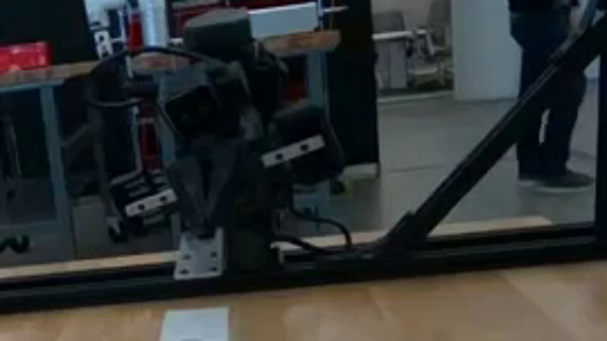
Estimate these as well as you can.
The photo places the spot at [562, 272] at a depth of 0.76 m.
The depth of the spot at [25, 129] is 3.25 m.
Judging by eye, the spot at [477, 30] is 4.65 m from the camera.
